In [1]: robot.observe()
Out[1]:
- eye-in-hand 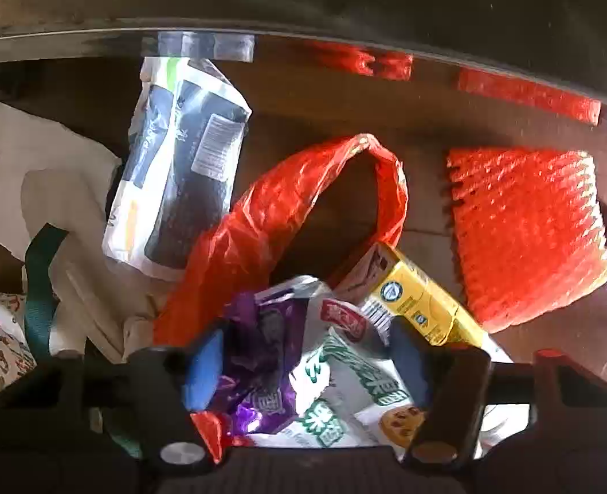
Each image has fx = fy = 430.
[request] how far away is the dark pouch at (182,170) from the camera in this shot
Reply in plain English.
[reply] About 18.4 cm.
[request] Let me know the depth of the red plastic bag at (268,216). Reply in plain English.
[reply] Its depth is about 17.5 cm.
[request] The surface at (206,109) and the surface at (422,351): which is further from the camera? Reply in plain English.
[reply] The farther one is the surface at (206,109).
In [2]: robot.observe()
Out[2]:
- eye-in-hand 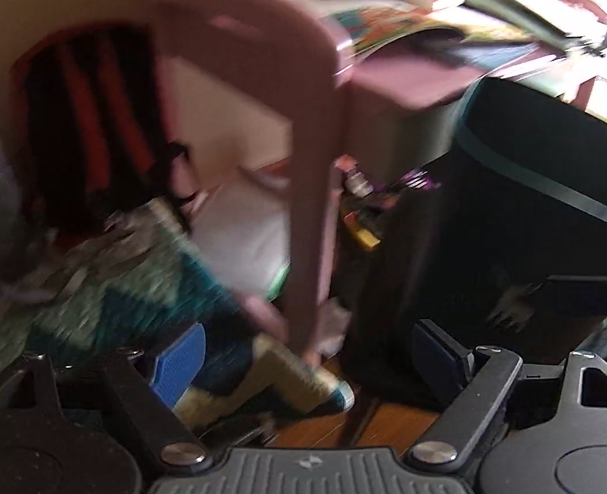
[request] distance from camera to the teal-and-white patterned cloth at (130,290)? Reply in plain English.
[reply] 63.6 cm from the camera.
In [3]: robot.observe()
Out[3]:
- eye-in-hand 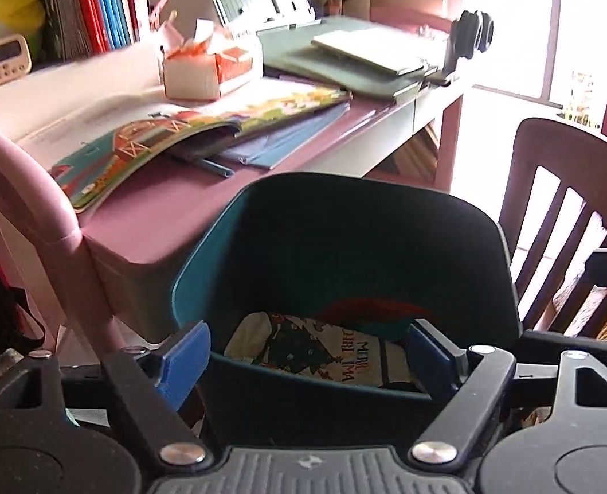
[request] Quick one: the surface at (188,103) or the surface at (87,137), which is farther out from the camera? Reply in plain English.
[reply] It's the surface at (188,103).
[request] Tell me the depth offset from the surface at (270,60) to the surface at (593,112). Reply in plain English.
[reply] My estimate is 149.6 cm.
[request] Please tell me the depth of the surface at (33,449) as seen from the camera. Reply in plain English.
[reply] Approximately 5.5 cm.
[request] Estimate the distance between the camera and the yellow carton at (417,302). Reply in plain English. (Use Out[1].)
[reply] Close to 16.6 cm.
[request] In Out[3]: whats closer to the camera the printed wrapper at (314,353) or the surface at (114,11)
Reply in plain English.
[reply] It's the printed wrapper at (314,353).
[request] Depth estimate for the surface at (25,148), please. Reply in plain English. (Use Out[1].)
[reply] It's roughly 21.3 cm from the lens.
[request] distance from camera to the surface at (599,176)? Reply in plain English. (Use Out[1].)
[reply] It's about 19.4 cm away.
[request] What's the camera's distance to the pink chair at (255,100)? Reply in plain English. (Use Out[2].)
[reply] It's about 51.6 cm away.
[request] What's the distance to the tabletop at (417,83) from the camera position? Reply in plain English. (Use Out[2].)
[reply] I'd say 38.0 cm.
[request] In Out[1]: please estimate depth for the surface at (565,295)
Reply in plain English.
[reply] Roughly 19.1 cm from the viewpoint.
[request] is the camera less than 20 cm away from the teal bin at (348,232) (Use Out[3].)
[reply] no
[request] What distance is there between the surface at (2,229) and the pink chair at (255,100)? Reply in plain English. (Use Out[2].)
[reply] Around 43.5 cm, point to point.
